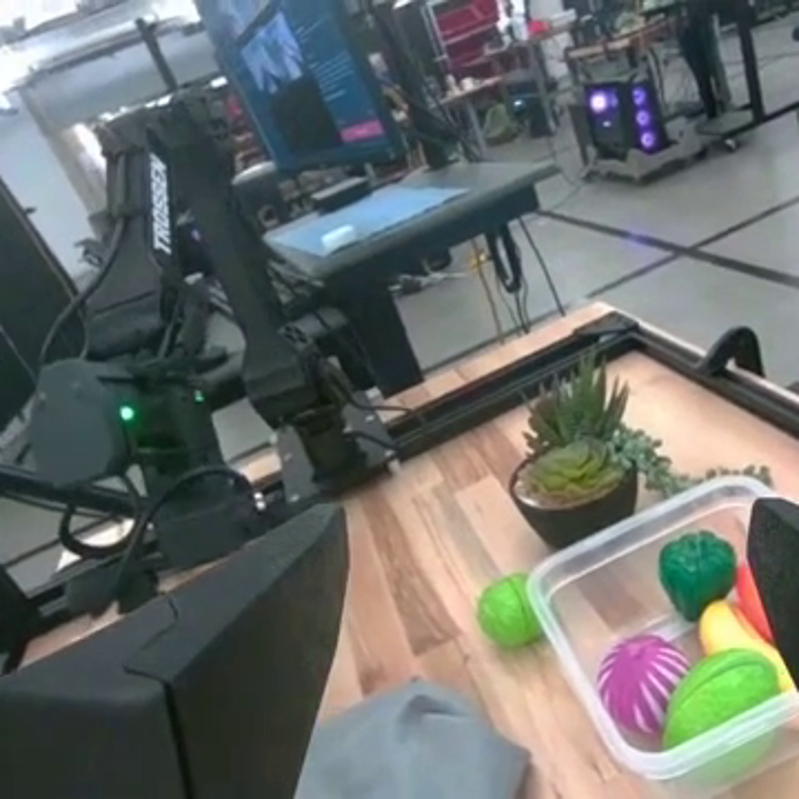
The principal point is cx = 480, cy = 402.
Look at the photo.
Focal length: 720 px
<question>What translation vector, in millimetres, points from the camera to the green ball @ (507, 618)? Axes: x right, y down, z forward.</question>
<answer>[17, 146, 492]</answer>
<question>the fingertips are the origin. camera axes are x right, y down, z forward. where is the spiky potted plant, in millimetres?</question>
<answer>[55, 41, 421]</answer>
